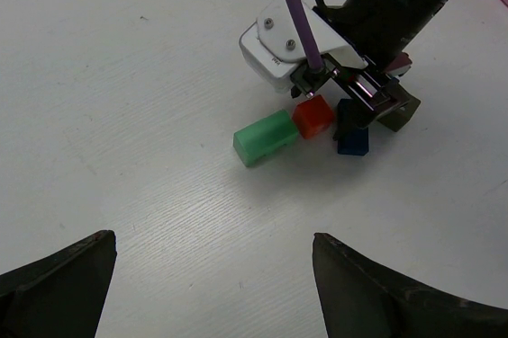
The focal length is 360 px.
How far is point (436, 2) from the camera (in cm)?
22.6
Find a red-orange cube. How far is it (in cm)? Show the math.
Location: (312, 116)
Edges: (304, 102), (321, 130)
Apparent size = sqrt((321 - 304)^2 + (130 - 102)^2) = 33 px
Physical size ≈ 3.4 cm
Depth = focal length * physical size / apparent size = 360 * 3.4 / 33 = 37.1 cm
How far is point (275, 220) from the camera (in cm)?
36.2
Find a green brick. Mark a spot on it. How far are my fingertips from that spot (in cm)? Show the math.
Where the fingertips would meet: at (211, 240), depth ≈ 14.9 cm
Green brick: at (260, 138), depth ≈ 35.1 cm
Forward = object depth - fingertip depth = 35.1 - 14.9 = 20.2 cm
Right of the fingertips ≈ 4.1 cm
Down from the fingertips ≈ -7.8 cm
Distance = sqrt(forward^2 + right^2 + down^2) = sqrt(20.2^2 + 4.1^2 + (-7.8)^2) = 22.0 cm
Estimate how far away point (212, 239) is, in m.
0.357
